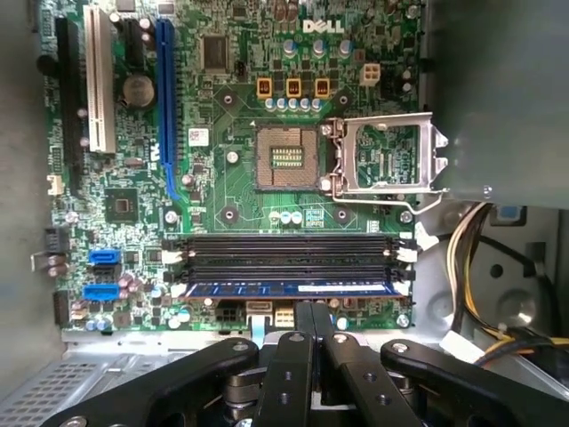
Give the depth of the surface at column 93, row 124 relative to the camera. 21.5 centimetres.
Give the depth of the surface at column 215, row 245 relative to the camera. 23.2 centimetres.
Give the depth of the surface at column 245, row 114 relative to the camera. 22.9 centimetres.
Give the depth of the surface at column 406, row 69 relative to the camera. 22.6 centimetres.
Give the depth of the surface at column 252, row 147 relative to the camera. 23.2 centimetres.
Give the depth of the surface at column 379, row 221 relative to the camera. 23.7 centimetres.
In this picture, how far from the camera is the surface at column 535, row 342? 19.4 centimetres.
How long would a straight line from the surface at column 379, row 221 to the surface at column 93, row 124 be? 19.3 centimetres.
